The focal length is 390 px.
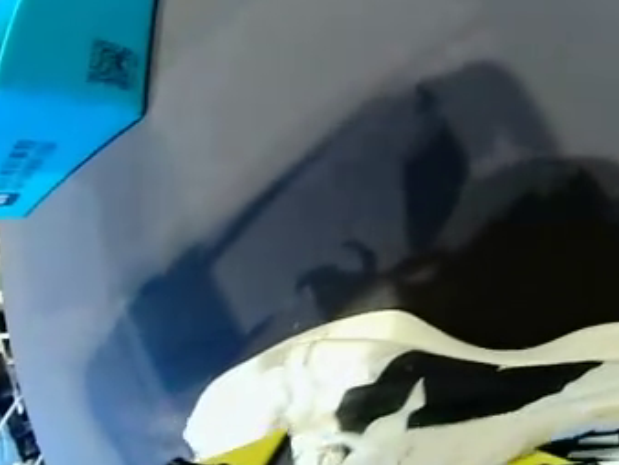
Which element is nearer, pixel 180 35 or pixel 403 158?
pixel 403 158

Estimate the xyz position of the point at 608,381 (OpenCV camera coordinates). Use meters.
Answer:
(0.089, 0.043, 0.085)

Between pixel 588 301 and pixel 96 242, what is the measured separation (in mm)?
389

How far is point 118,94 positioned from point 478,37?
26.0cm

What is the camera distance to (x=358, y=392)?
0.140m

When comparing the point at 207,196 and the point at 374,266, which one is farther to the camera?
the point at 207,196

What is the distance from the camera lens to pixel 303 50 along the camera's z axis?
218 mm

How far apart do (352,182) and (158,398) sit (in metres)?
0.243

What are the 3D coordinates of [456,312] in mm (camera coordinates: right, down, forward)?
(69, 37, 171)

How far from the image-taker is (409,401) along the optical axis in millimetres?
123

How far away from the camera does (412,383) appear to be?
130 millimetres

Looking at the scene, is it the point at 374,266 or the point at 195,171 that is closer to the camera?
the point at 374,266

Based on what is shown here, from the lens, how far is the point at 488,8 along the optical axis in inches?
6.39

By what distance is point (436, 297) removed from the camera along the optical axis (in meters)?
0.176

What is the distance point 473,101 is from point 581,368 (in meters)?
0.130

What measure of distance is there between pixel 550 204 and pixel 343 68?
0.428 ft

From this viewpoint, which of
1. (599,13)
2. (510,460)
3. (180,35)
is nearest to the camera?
(510,460)

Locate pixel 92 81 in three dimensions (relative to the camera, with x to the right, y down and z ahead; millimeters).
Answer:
(-172, -120, 250)

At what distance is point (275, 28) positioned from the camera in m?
0.230

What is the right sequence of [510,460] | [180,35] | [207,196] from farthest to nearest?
[180,35], [207,196], [510,460]

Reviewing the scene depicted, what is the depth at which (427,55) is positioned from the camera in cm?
17.9

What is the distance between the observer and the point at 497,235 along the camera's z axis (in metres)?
0.162

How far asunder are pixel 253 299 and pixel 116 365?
0.201 meters
